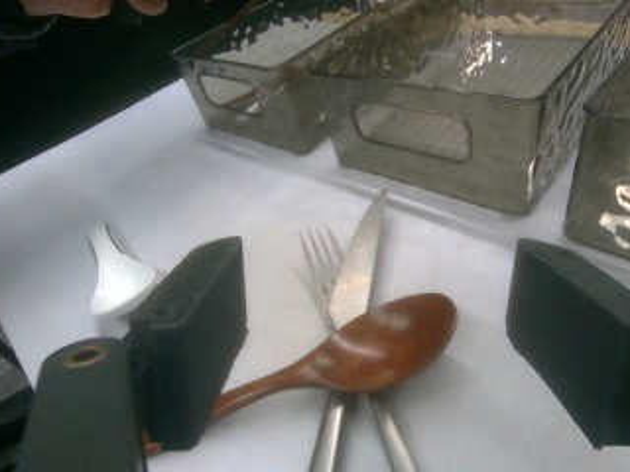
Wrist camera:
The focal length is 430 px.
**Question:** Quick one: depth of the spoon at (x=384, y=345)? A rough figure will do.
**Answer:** 180 mm.

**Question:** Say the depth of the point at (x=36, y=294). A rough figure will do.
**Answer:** 313 mm.

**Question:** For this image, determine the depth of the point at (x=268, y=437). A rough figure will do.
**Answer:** 191 mm.

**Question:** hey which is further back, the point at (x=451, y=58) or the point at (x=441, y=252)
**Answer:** The point at (x=451, y=58).

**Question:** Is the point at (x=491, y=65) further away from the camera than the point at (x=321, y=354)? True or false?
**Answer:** True.

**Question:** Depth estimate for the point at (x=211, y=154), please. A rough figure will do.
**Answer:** 400 mm.

